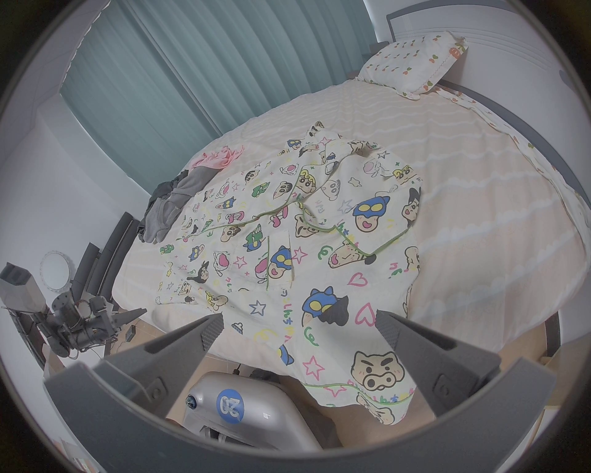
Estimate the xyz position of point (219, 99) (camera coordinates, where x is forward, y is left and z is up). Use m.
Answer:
(1.090, 0.703, 1.250)

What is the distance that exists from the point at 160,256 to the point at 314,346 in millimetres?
561

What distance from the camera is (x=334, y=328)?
0.486 ft

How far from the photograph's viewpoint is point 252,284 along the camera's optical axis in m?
0.22

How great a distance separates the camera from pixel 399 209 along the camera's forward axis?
17.5 cm

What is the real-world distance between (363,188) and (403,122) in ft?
0.93

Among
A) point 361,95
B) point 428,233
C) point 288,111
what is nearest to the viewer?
point 428,233

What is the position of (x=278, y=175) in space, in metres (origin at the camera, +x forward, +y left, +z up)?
(0.355, 0.040, 0.140)

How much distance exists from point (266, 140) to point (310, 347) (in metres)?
0.66

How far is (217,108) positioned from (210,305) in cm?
171.2

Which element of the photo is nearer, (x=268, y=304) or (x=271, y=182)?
(x=268, y=304)

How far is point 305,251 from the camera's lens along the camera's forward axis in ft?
0.70

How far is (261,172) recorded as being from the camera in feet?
1.24

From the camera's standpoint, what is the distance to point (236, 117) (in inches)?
49.06

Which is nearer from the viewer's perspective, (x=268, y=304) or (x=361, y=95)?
(x=268, y=304)

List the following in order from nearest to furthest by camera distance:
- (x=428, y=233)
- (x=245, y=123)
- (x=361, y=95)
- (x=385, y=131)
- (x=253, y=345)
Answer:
1. (x=428, y=233)
2. (x=253, y=345)
3. (x=385, y=131)
4. (x=361, y=95)
5. (x=245, y=123)

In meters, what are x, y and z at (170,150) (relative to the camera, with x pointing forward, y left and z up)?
(1.428, 1.471, 1.008)

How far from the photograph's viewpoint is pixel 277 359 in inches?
6.42

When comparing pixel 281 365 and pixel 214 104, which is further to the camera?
pixel 214 104

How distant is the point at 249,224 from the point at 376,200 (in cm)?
22.8

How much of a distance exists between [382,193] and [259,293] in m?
0.23

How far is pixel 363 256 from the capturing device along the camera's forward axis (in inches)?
6.95

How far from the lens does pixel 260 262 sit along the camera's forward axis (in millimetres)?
246
